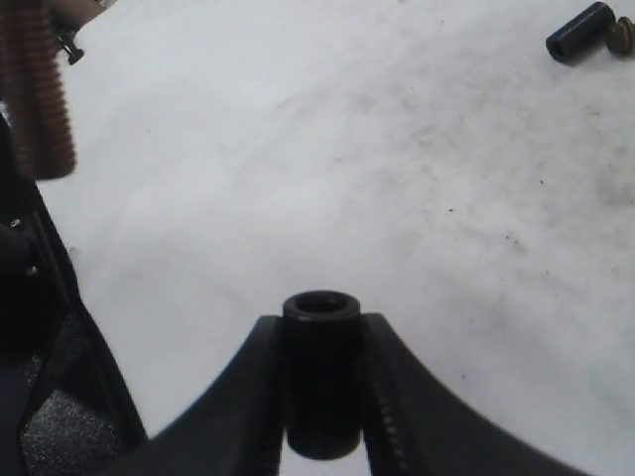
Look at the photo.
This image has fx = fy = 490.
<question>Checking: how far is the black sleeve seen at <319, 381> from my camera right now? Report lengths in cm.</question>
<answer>10.5</answer>
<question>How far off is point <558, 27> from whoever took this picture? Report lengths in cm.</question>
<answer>30.8</answer>
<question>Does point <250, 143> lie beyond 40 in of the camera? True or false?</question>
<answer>false</answer>
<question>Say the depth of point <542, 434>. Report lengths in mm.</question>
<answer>198</answer>
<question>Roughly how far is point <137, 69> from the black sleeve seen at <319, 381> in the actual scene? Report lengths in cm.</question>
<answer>47.5</answer>
